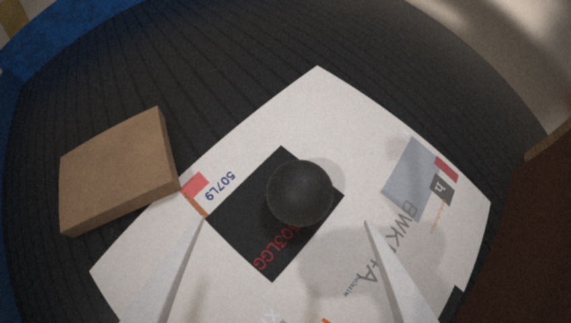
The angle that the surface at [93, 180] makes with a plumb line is 90°.
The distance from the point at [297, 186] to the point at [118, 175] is 21.1 cm.
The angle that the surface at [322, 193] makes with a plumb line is 55°.
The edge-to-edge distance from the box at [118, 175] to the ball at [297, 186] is 10.3 cm.
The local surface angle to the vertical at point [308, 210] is 43°.
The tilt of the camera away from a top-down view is 27°.
